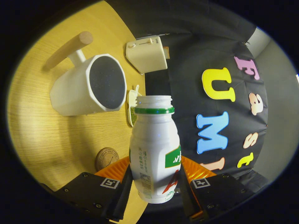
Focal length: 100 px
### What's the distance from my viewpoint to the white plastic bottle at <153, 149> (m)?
0.079 meters

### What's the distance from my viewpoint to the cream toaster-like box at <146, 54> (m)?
0.330 meters

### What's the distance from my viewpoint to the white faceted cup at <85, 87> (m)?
0.077 meters

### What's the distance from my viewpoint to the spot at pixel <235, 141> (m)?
0.552 meters

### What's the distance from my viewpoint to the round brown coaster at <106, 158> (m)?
0.191 meters

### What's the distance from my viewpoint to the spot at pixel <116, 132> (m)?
0.267 meters

